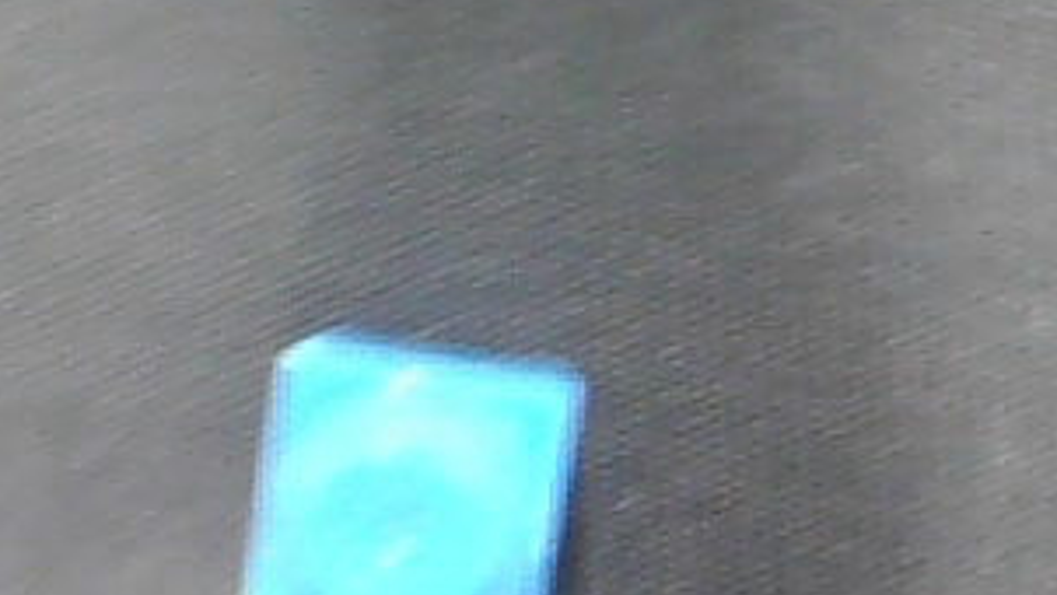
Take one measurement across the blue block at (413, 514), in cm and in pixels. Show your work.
Physical span ≈ 3.3 cm
Edges: (256, 490), (564, 537)
Span in the image = √((564 - 256)² + (537 - 490)²) = 312 px
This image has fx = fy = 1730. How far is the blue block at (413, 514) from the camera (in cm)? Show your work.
Distance from the camera = focal length · physical span / span in the image = 1730 · 3.3 / 312 = 18.3 cm
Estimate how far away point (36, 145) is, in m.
0.213
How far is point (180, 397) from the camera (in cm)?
21.4
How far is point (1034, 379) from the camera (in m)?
0.211
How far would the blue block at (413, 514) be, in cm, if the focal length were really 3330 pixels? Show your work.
Distance from the camera = focal length · physical span / span in the image = 3330 · 3.3 / 312 = 35.2 cm
